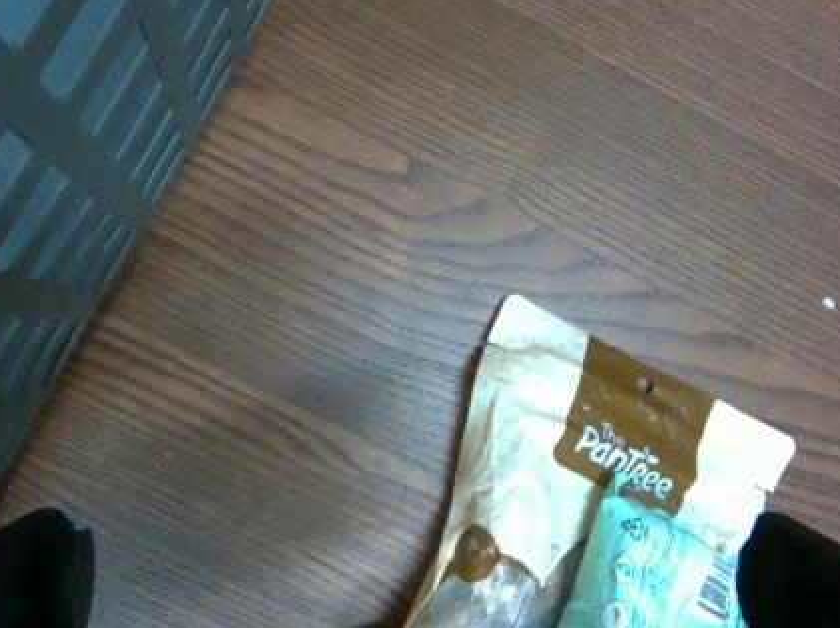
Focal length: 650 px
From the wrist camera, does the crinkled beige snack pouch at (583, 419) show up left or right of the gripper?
Right, no doubt.
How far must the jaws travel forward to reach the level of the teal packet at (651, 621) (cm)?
Roughly 10.3 centimetres.
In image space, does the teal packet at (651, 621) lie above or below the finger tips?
The teal packet at (651, 621) appears below the finger tips in the photo.
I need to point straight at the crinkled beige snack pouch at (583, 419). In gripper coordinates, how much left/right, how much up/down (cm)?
The gripper should go 8.2 centimetres to the right and 9.0 centimetres down.
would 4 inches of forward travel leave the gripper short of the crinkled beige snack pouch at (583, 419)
Yes
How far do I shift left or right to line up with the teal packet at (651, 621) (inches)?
Probably 3.9 inches to the right.
